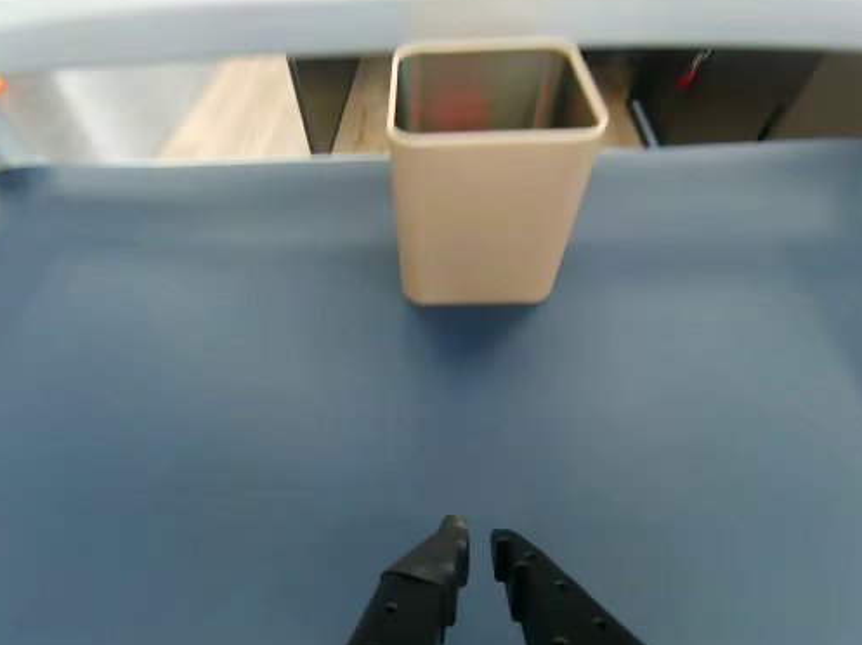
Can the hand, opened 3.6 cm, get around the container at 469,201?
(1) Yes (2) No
2
